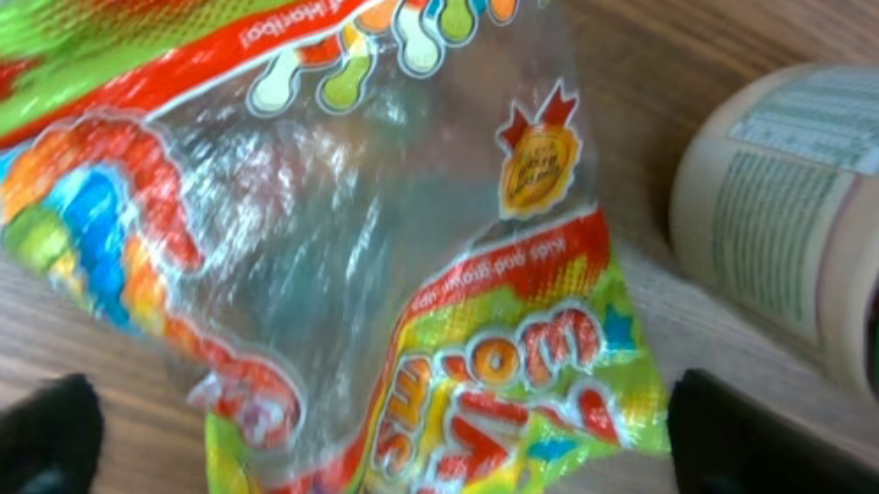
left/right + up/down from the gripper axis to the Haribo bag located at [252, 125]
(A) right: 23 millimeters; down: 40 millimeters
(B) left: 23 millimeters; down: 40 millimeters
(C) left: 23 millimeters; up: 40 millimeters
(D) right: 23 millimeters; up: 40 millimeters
C
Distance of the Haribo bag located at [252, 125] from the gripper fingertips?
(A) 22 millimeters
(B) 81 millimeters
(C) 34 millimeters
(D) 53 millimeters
D
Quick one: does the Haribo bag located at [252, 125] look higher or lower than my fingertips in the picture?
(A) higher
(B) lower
A
